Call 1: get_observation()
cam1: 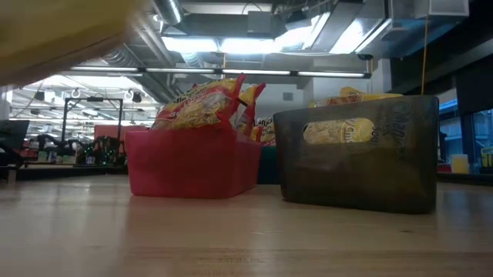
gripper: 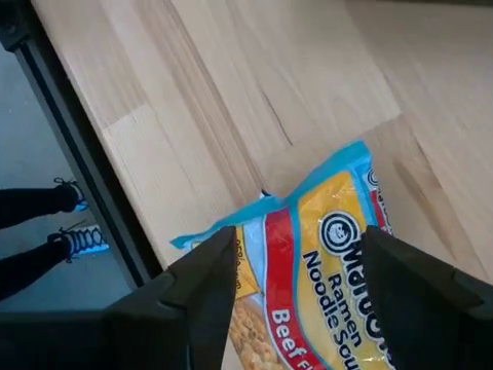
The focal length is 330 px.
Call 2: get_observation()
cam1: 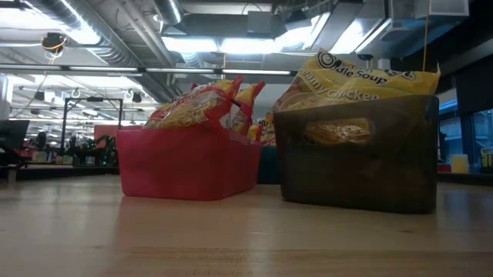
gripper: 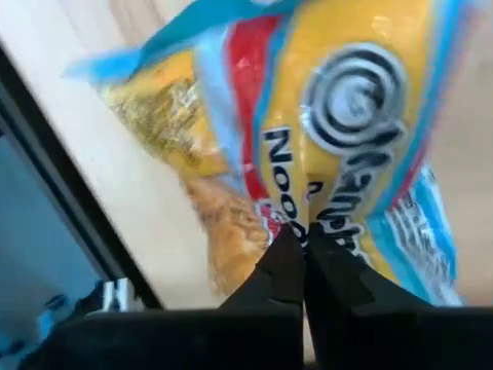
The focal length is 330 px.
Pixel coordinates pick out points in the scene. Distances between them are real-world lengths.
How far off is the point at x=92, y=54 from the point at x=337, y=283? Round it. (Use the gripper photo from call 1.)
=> 0.23 meters
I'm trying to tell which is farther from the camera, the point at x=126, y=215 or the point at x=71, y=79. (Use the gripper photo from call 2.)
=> the point at x=126, y=215
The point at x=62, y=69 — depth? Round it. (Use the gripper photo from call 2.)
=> 0.19 meters
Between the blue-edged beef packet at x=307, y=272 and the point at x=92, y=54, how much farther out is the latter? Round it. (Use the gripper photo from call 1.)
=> 0.08 meters
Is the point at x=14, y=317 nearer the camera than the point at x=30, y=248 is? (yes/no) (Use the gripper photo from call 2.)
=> no
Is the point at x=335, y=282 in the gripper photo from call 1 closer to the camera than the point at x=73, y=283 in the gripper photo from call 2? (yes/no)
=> yes
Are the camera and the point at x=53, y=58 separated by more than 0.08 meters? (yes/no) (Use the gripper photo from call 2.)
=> yes
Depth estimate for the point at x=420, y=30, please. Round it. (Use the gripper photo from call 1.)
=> 0.18 meters
